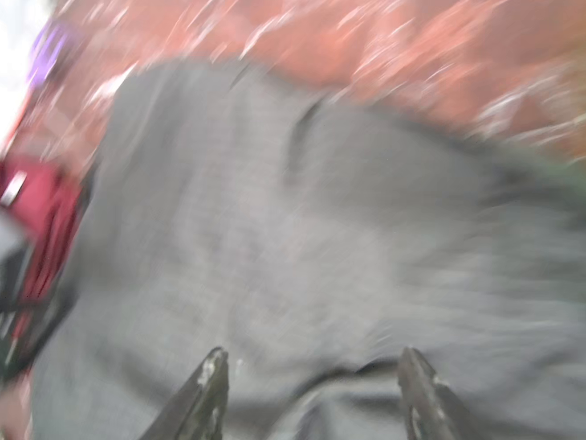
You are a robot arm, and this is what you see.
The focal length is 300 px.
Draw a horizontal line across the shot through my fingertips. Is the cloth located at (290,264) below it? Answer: No.
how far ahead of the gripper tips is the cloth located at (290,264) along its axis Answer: 5.9 in ahead.
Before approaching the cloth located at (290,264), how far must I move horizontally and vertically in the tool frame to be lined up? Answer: Go 0.6 in left and 3.5 in down.
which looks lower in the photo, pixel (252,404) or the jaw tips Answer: Pixel (252,404) is lower in the photo.
